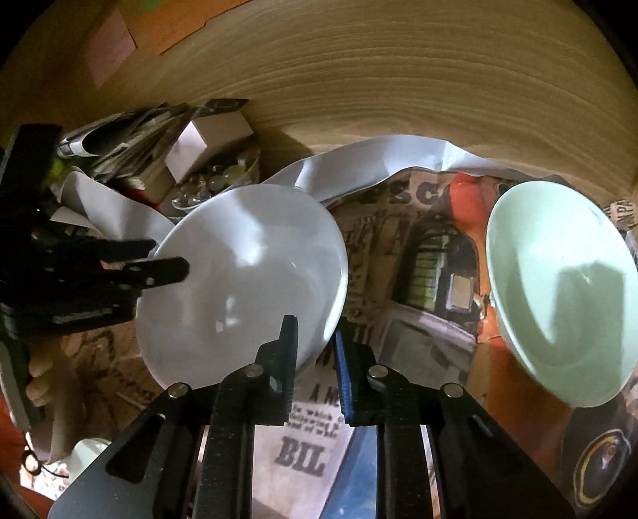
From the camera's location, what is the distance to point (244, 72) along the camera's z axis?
0.180 meters

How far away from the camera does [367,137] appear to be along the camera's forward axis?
0.674ft

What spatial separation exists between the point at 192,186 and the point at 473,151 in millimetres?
273

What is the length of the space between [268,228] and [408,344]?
0.407ft

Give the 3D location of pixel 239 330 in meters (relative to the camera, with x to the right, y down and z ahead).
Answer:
(-0.051, 0.046, 0.164)

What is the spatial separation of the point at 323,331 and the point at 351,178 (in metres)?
0.147

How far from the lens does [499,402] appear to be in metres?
0.094

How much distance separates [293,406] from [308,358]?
0.046 metres

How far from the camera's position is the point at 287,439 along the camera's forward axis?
0.114 meters

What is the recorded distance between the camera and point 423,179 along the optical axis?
0.211 meters

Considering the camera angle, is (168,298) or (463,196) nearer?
(168,298)

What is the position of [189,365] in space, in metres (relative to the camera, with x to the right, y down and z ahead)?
(-0.085, 0.070, 0.146)

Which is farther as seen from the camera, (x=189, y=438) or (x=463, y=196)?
(x=463, y=196)

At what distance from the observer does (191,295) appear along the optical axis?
171 mm

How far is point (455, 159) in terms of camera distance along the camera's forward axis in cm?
17.7

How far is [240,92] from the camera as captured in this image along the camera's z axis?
0.202 m

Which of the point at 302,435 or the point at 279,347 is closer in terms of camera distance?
the point at 279,347
